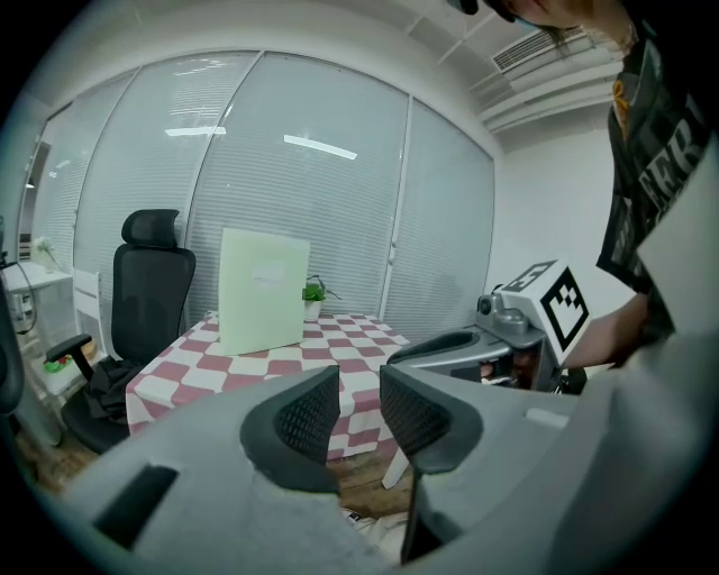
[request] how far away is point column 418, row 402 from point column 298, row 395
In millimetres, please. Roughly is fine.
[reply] 59 millimeters
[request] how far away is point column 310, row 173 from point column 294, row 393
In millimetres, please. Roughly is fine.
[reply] 963 millimeters
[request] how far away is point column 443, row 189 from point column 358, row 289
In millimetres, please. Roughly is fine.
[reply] 962 millimeters
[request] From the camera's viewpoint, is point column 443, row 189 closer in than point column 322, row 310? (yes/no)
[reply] no
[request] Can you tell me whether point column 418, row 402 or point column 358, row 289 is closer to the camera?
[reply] point column 418, row 402
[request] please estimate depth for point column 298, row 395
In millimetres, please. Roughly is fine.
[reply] 72 millimeters
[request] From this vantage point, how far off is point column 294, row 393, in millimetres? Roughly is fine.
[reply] 73 millimeters
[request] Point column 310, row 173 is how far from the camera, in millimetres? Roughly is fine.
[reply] 764 millimeters
